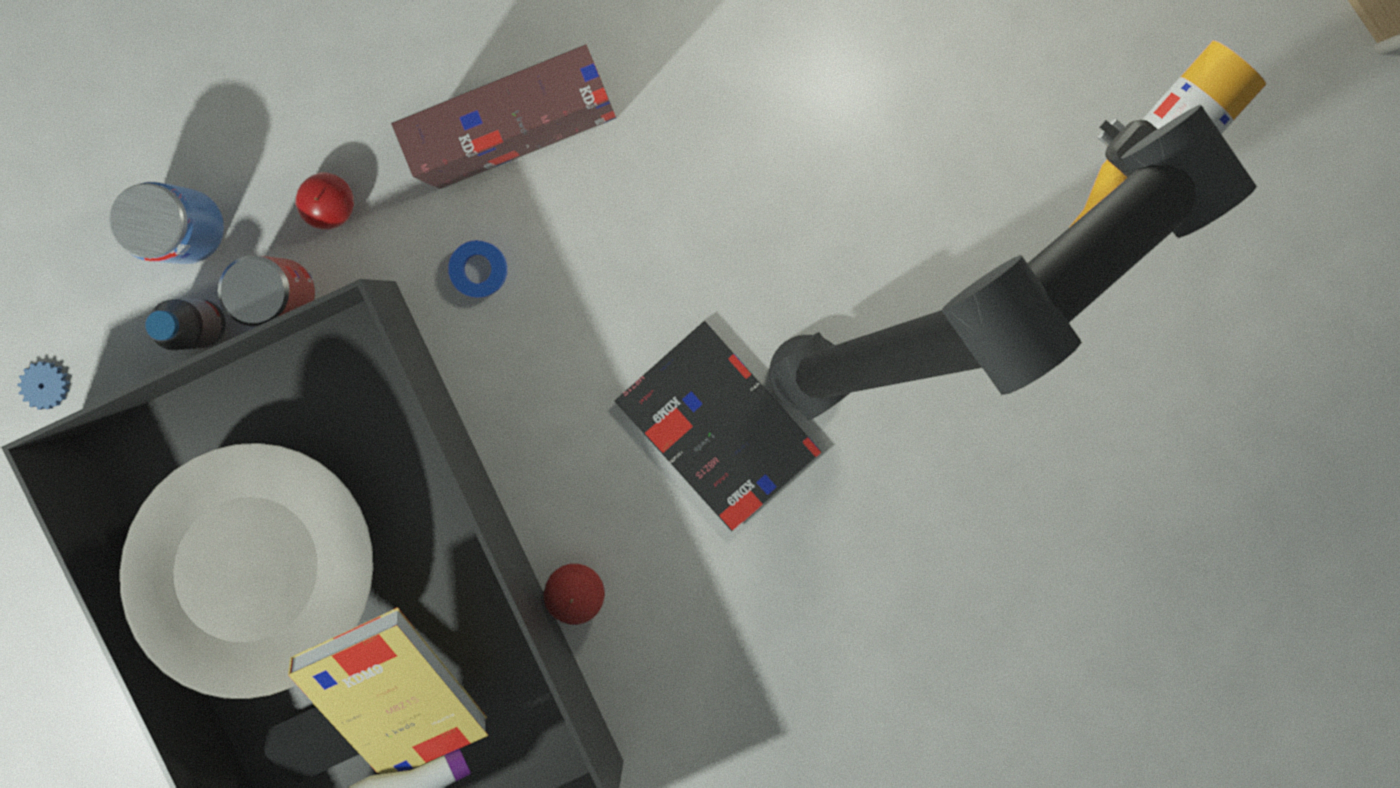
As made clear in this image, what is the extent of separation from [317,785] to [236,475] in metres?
0.400

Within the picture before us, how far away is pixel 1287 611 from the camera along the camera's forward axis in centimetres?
162.5

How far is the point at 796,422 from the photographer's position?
1.610m

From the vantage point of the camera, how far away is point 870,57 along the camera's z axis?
5.199ft

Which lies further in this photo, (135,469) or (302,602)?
(135,469)

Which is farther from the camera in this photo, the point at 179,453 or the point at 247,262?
the point at 179,453

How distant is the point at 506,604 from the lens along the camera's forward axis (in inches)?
63.77

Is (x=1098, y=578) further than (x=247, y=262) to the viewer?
Yes

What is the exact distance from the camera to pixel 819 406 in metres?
1.482

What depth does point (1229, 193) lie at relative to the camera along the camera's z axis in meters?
0.983

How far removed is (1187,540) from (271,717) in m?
1.055

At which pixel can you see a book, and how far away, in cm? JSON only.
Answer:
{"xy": [388, 694], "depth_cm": 144.5}

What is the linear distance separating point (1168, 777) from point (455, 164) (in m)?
1.046

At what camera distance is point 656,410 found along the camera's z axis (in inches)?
62.77

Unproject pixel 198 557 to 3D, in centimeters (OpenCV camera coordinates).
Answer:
(-50.5, 16.5, 144.7)

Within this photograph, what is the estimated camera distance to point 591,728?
5.054 ft

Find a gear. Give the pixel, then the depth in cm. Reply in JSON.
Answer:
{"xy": [50, 388], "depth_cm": 159.3}

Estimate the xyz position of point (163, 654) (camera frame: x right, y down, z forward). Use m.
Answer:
(-0.527, 0.256, 1.411)

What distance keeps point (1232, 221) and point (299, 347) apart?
1.048m
